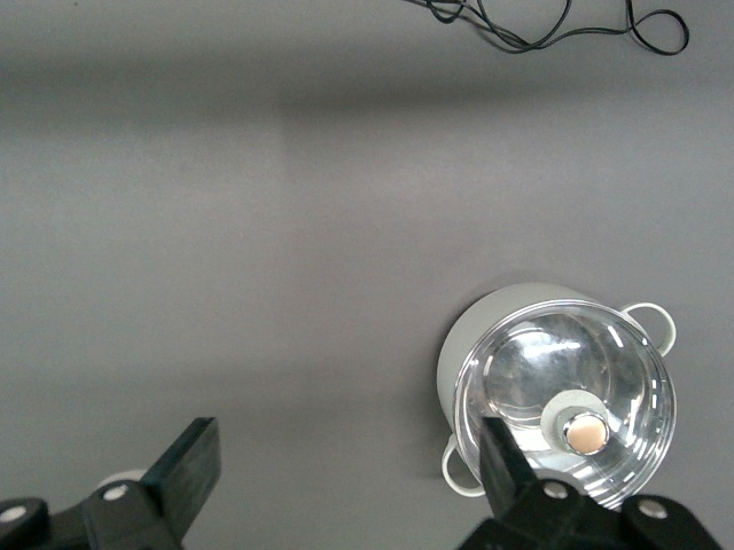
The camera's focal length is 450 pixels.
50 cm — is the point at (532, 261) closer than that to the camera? No.
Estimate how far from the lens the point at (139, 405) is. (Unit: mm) It's roughly 626 mm from the lens.
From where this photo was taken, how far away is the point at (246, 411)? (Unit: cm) Roughly 62.7 cm from the viewpoint.
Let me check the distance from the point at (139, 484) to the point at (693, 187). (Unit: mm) approx 703 mm
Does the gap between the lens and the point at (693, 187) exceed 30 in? No.
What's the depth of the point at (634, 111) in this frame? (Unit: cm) 57.6 cm, roughly.
